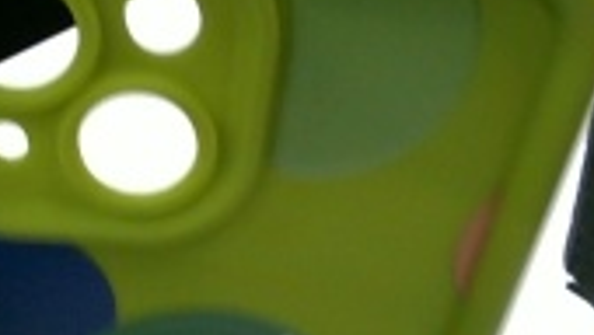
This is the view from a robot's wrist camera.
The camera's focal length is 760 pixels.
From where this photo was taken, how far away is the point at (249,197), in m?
About 0.072 meters
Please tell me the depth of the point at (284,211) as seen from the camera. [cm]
About 7.4 centimeters
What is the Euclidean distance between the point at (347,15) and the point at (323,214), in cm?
About 2.0 centimeters
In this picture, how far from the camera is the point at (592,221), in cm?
About 11.5 centimeters
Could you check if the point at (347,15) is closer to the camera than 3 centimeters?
Nope
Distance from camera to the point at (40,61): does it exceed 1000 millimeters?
Nope
